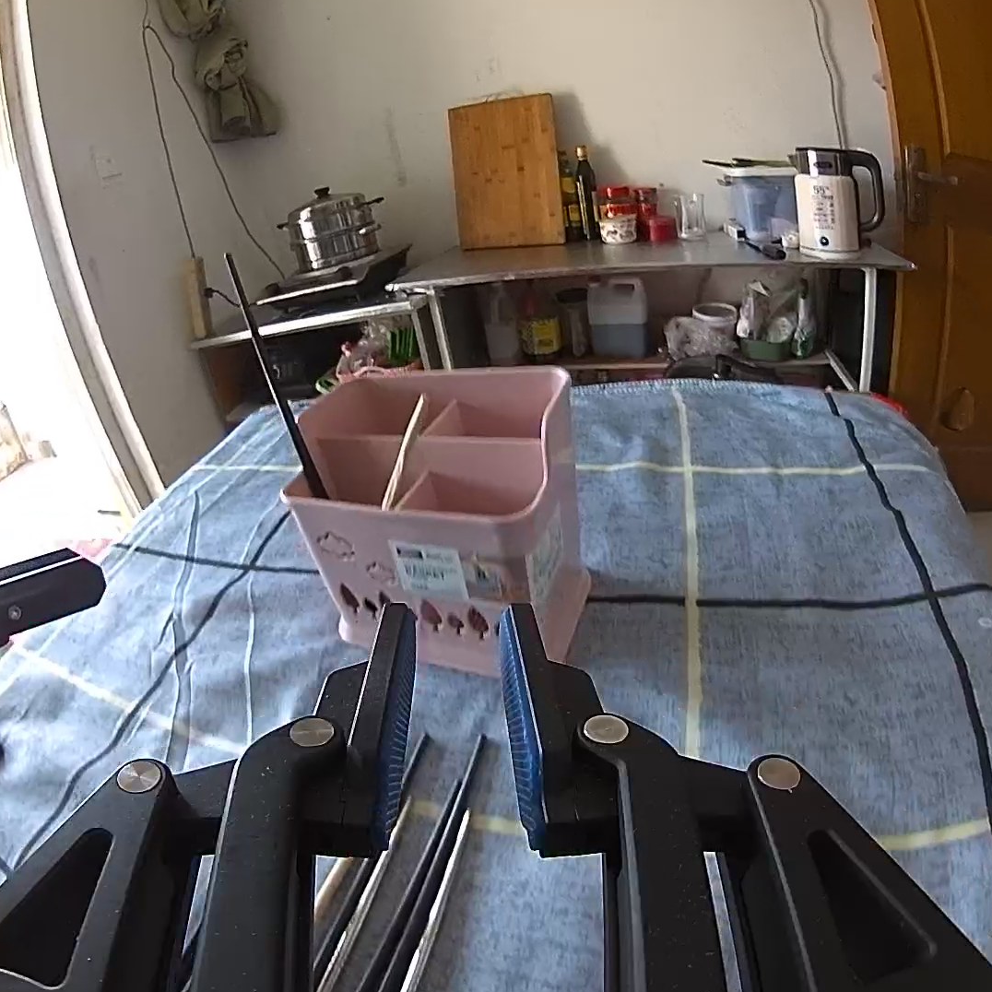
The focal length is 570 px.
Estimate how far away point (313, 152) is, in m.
1.538
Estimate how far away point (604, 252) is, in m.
1.245
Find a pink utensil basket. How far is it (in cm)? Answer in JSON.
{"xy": [479, 529], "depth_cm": 24.8}
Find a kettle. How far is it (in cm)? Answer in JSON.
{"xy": [827, 192], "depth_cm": 83.6}
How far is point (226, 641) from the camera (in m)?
0.357
